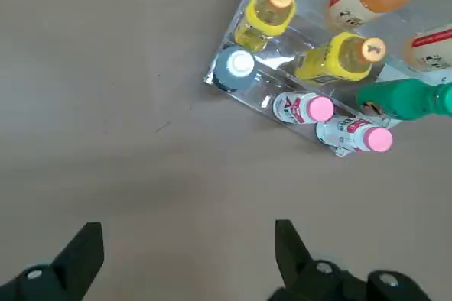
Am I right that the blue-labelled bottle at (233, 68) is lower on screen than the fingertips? No
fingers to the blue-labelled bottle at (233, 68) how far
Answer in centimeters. 31.4 centimetres
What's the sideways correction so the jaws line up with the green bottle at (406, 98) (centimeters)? Right by 30.3 centimetres
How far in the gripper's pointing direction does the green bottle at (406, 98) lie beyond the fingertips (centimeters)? 29.1 centimetres
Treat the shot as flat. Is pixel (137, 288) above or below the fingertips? Below
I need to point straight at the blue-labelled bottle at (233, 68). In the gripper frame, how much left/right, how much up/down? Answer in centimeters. Right by 4.5 centimetres / up by 9.6 centimetres
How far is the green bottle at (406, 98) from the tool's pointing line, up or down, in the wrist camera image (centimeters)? Up by 5.2 centimetres
